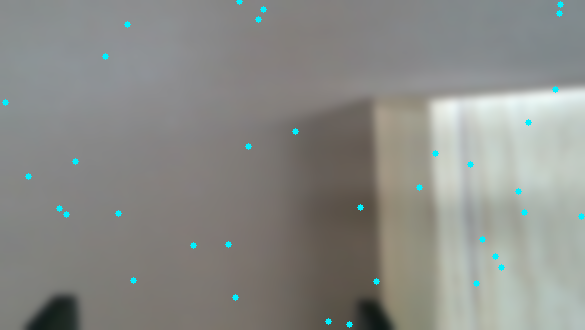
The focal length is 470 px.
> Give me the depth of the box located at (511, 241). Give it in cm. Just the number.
43.3
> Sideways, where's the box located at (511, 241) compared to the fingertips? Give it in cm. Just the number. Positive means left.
-25.5
